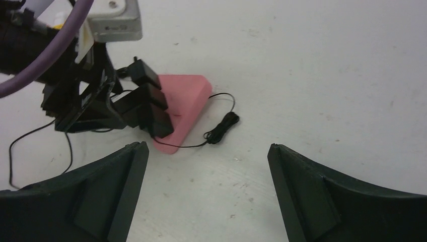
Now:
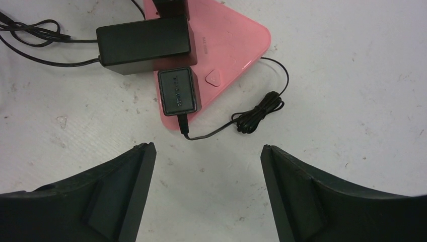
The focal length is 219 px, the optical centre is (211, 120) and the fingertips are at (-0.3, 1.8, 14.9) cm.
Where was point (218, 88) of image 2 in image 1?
[182, 116]
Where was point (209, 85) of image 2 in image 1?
[176, 117]
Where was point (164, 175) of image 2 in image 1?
[166, 188]
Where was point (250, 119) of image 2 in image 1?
[213, 132]
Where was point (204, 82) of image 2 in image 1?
[173, 116]
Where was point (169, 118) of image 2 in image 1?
[163, 146]
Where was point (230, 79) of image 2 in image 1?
[189, 109]
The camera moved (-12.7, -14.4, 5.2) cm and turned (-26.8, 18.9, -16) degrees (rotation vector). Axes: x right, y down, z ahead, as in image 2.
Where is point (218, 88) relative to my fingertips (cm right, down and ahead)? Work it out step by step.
Match in image 1: (182, 116)
Lens distortion: small
Without the rotation = (182, 116) rotated by (26.8, -18.9, 16) degrees = (111, -25)
Disparity in y = -25 − 88 = -113 px
Pixels from centre = -25 − 120 = -145 px
Depth = (focal length × move down − pixels from centre × move ahead) / disparity = (219 × (-14.4) − (-145) × 5.2) / (-113) = (-3153.6 − (-754)) / (-113) = -2399.6 / (-113) = 21.2 cm
Right of the camera = (x − centre x) × depth / focal length = (218 − 211) × 21.2 / 219 = 0.7 cm
Down from the camera = (y − centre y) × depth / focal length = (88 − 120) × 21.2 / 219 = -3.1 cm
From the fingertips = (right, down, depth) − fingertips = (0.7, -3.1, 21.2) − (-0.3, 1.8, 14.9) = (1.0, -4.9, 6.3) cm
Would closing now pinch that exact spot? no
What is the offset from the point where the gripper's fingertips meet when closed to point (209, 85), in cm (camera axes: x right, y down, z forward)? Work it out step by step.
Match in image 1: (176, 117)
Lens distortion: small
Without the rotation = (176, 117) rotated by (26.8, -18.9, 16) degrees = (102, -27)
Disparity in y = -27 − 85 = -112 px
Pixels from centre = -27 − 120 = -147 px
Depth = (focal length × move down − pixels from centre × move ahead) / disparity = (219 × (-14.4) − (-147) × 5.2) / (-112) = (-3153.6 − (-764.4)) / (-112) = -2389.2 / (-112) = 21.3 cm
Right of the camera = (x − centre x) × depth / focal length = (209 − 211) × 21.3 / 219 = -0.2 cm
Down from the camera = (y − centre y) × depth / focal length = (85 − 120) × 21.3 / 219 = -3.4 cm
From the fingertips = (right, down, depth) − fingertips = (-0.2, -3.4, 21.3) − (-0.3, 1.8, 14.9) = (0.1, -5.2, 6.4) cm
Would closing now pinch that exact spot? no
